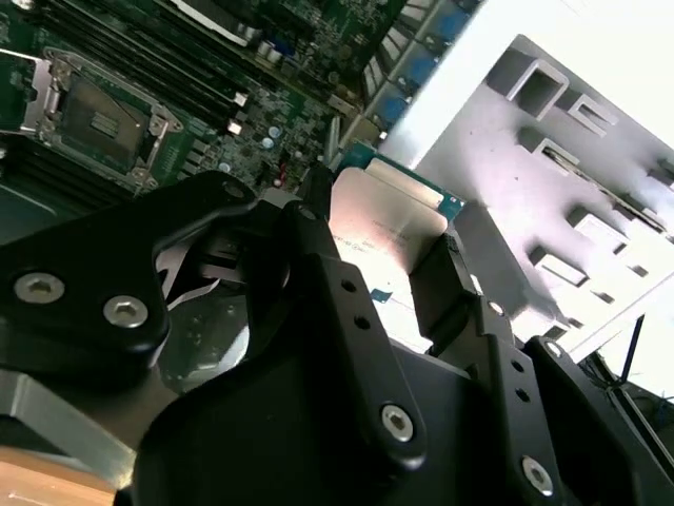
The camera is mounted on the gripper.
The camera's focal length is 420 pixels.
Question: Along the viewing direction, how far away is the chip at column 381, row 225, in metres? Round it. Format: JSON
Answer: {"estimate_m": 0.15}

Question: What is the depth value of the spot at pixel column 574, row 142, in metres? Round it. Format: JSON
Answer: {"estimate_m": 0.33}

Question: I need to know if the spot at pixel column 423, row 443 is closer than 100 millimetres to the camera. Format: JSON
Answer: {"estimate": true}

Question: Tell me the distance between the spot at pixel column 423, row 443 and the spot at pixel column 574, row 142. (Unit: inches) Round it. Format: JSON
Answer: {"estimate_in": 13}

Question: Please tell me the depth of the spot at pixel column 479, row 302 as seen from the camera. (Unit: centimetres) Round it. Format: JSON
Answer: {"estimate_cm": 12}

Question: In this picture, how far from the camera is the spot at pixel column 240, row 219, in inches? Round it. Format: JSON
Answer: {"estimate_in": 4}

